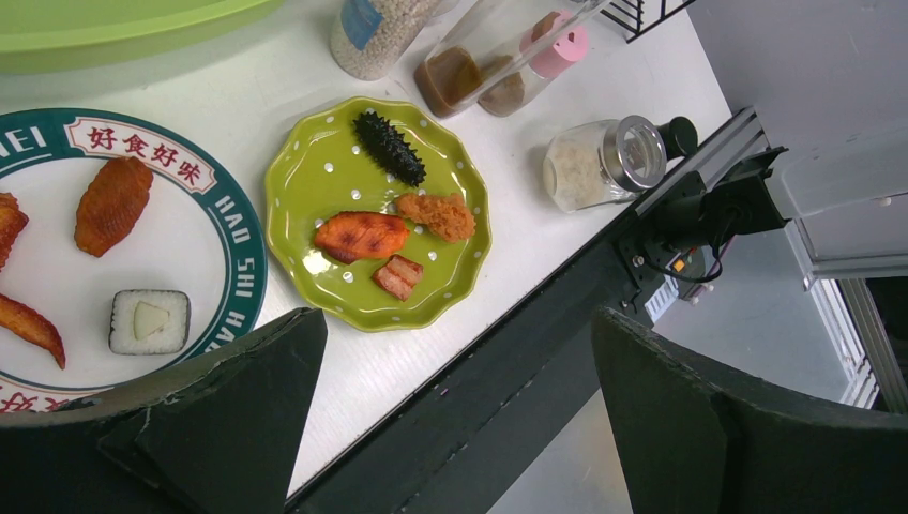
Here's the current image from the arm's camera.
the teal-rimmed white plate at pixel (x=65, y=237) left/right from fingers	24.9cm left
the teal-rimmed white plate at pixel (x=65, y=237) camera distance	29.1cm
